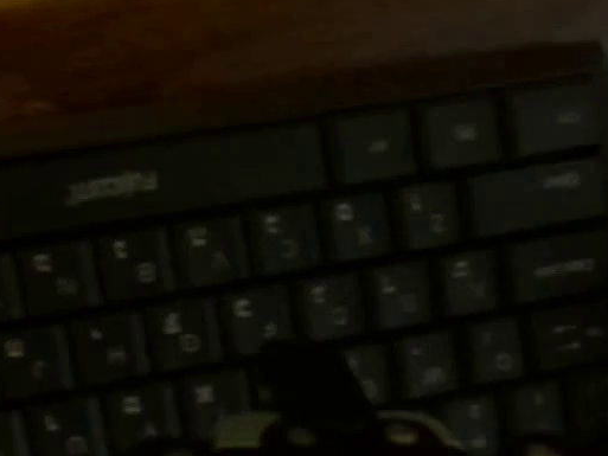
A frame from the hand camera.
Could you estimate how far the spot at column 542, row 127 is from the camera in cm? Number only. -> 24.5
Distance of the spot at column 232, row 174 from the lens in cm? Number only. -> 21.7
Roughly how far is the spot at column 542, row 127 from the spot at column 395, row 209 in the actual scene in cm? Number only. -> 4.6
